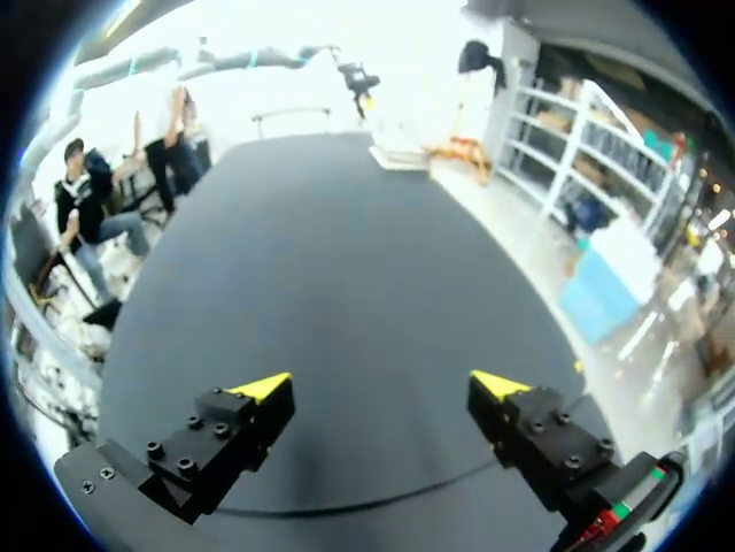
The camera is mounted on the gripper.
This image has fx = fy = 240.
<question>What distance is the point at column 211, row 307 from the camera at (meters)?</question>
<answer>~0.265 meters</answer>
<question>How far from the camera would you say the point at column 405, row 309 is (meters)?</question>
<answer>~0.301 meters</answer>
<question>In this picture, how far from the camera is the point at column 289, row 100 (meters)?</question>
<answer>~1.904 meters</answer>
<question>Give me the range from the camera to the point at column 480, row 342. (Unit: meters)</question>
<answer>~0.279 meters</answer>
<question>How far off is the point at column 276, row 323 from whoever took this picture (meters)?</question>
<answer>~0.265 meters</answer>
